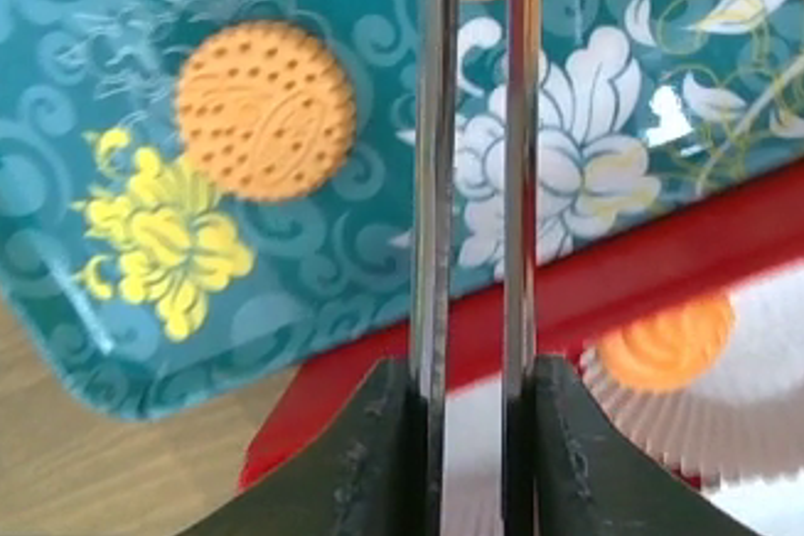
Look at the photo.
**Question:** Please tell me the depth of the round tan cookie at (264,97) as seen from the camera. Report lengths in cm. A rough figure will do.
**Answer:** 25cm.

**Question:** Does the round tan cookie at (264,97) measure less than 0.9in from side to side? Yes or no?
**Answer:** No.

